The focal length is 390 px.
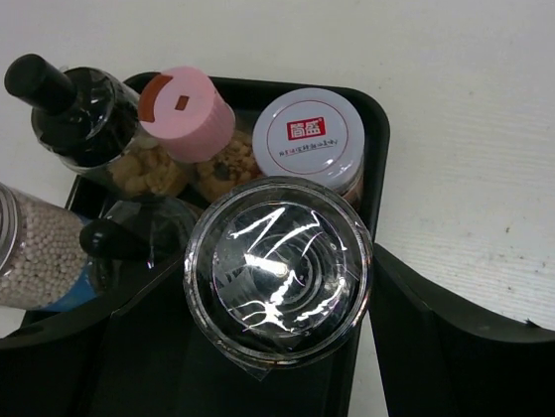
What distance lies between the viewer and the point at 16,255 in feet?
0.59

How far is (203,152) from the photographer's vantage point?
0.23m

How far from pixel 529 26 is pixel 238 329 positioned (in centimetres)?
34.2

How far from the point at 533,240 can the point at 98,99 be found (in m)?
0.29

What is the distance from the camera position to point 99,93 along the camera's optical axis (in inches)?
8.99

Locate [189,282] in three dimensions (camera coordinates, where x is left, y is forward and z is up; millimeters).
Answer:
(28, 127, -24)

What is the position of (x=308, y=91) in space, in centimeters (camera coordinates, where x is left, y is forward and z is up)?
(-1.7, 21.9, 6.6)

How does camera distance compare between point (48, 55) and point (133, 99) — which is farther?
point (48, 55)

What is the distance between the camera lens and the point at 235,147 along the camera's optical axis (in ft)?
0.82

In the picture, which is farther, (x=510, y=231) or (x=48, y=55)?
(x=48, y=55)

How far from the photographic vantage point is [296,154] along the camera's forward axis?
208 millimetres

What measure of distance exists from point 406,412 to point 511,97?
28.4cm

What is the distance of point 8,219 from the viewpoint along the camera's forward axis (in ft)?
0.58

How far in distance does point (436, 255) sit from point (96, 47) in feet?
1.22

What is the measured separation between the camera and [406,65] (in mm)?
319

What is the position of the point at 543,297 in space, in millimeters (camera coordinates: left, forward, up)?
(-176, 248, -59)

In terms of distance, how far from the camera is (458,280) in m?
0.26

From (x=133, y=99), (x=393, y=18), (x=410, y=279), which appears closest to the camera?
(x=410, y=279)

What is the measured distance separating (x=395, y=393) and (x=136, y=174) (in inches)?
8.75

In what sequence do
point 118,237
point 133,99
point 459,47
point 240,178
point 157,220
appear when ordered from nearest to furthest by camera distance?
point 118,237
point 157,220
point 133,99
point 240,178
point 459,47

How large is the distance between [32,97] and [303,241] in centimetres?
16.7

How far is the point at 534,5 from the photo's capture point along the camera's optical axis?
0.31 meters
